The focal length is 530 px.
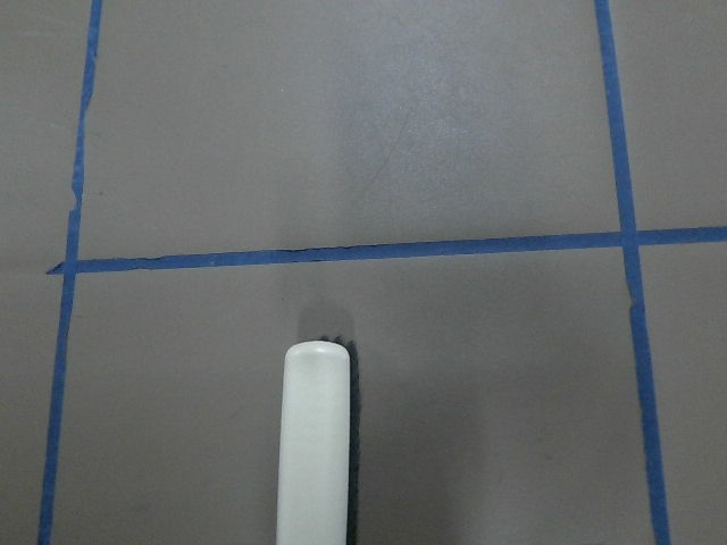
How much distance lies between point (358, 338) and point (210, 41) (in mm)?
266

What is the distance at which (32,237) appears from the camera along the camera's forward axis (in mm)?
409

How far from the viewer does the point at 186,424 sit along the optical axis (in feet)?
1.203

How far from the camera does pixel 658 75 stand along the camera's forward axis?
36.7cm

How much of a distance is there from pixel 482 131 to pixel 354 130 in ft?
0.303

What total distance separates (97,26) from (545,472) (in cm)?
48.5

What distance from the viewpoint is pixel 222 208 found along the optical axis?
392 mm

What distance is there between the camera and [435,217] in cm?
36.9

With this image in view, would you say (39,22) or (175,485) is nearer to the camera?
(175,485)

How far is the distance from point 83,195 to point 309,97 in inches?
7.58

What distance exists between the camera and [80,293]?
0.395 m

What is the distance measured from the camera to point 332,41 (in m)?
0.405

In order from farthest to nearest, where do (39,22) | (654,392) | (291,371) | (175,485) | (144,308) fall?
(39,22) → (144,308) → (175,485) → (654,392) → (291,371)

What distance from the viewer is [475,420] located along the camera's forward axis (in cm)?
34.2

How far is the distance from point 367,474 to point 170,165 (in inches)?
10.60

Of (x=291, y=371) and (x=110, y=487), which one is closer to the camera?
(x=291, y=371)

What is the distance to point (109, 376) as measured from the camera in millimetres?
380

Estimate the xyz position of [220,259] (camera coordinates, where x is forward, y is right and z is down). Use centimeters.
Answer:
(38.5, -10.5, -0.8)

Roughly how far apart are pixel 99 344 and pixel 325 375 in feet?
0.628

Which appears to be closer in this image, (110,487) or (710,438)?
(710,438)

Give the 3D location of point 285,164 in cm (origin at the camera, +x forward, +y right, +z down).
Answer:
(39.2, -5.9, -8.0)

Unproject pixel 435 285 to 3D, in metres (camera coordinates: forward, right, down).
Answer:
(0.360, 0.049, 0.010)

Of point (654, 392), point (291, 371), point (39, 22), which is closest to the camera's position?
point (291, 371)
